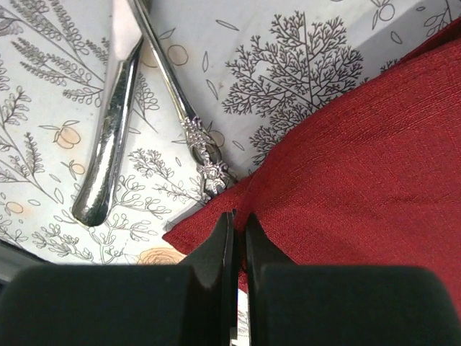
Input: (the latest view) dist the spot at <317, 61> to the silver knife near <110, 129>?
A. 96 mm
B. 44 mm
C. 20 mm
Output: A
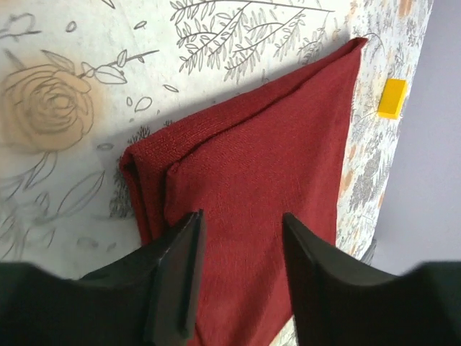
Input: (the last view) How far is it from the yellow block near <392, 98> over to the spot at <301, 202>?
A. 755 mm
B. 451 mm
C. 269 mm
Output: C
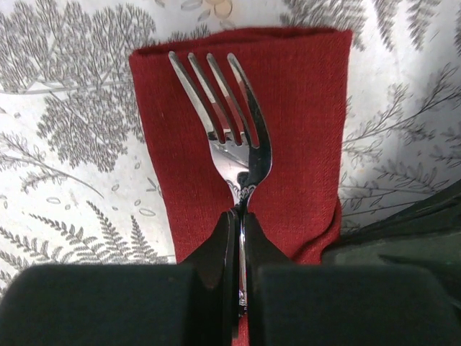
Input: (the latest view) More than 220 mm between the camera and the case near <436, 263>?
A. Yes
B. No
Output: B
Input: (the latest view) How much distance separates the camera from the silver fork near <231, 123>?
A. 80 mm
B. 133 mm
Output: B
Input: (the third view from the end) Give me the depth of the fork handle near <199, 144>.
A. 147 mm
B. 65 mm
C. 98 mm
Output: A
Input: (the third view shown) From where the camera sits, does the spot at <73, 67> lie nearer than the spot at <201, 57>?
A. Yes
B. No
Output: B
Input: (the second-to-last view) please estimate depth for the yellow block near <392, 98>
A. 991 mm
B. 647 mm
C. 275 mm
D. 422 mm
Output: D
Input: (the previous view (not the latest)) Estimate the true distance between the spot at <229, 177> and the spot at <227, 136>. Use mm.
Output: 25 mm
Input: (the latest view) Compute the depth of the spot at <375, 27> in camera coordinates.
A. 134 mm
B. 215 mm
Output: A
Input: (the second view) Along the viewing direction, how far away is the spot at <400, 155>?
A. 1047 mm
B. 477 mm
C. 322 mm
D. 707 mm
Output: D
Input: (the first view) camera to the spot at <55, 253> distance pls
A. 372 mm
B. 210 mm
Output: B
